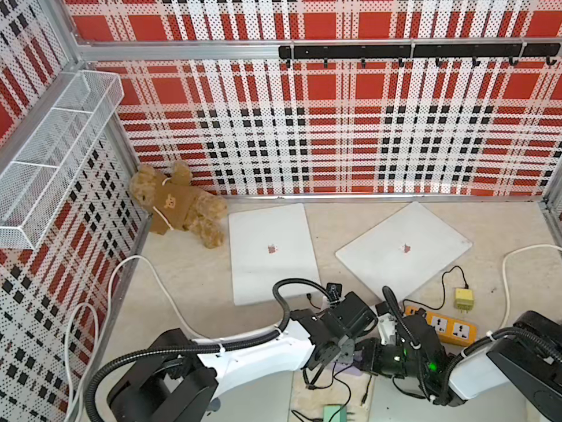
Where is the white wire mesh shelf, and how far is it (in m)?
(14, 211), 0.695 m
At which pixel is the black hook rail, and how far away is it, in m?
(400, 52), 0.900 m
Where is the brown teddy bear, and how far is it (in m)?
(172, 201), 1.115 m
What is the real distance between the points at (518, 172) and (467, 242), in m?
0.29
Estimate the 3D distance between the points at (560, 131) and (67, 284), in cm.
123.8
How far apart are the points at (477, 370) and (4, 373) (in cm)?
78.5
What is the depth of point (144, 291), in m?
1.04
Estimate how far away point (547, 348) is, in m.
0.57
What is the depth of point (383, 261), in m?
1.10
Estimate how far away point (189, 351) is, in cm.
48.4
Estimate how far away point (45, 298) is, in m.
0.83
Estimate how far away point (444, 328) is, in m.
0.94
